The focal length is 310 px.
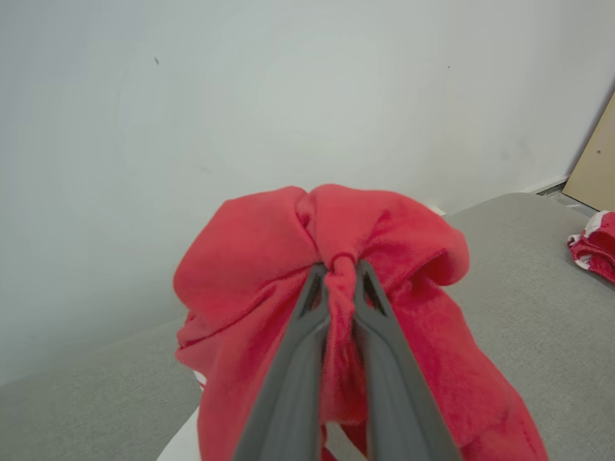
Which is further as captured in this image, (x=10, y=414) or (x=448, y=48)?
(x=448, y=48)

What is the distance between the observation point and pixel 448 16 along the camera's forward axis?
1.980 ft

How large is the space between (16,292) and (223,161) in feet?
1.276

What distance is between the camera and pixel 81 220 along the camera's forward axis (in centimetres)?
50.7

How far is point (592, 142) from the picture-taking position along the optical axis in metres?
1.124

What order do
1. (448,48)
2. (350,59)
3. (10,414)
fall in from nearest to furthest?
(10,414) < (350,59) < (448,48)

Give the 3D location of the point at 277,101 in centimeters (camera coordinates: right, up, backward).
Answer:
(-4.9, 21.9, -54.7)

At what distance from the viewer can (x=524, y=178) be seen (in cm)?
104.0

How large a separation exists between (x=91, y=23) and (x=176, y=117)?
5.58 inches

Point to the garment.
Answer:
[399,255]

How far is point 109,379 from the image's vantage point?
1.109ft

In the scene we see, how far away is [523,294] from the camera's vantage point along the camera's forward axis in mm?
390

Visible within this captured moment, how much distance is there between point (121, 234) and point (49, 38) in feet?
0.920

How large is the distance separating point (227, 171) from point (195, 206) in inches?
3.30

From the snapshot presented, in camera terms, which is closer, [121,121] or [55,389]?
[55,389]

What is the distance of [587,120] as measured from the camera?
1.035 meters

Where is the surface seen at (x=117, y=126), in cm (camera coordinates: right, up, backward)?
(-26.8, 14.7, -46.7)

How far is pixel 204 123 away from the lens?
514mm
